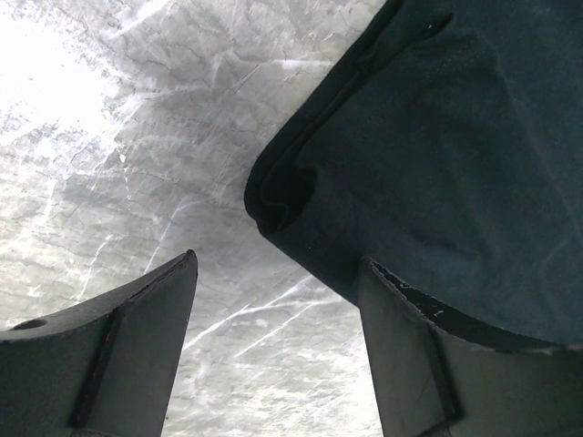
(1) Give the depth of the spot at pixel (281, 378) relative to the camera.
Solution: about 24.5 centimetres
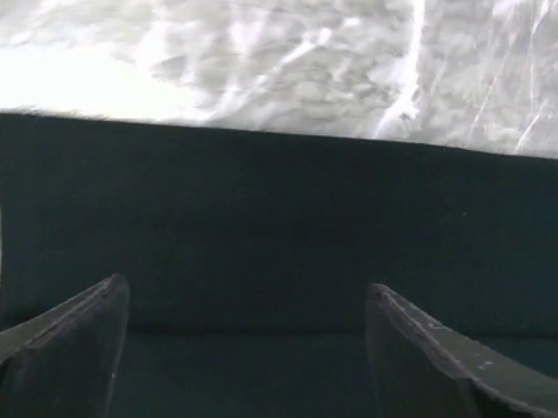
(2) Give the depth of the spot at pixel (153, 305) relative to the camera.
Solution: about 24.4 centimetres
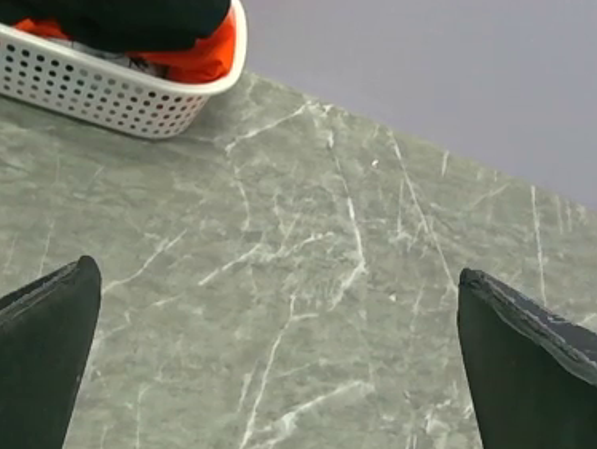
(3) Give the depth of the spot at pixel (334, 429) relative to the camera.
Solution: about 48.5 centimetres
